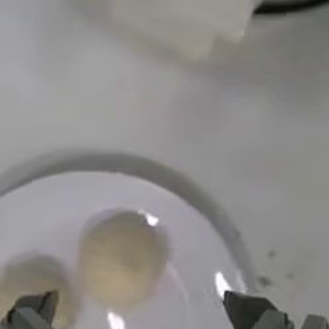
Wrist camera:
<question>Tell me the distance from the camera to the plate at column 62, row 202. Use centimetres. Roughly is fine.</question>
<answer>39</answer>
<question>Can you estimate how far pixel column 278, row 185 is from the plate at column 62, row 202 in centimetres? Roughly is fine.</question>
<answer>22</answer>
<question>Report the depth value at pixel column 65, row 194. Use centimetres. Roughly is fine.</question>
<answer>39</answer>
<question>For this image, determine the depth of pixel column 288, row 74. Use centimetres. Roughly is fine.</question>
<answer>47</answer>
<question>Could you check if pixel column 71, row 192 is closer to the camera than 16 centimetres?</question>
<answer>no</answer>
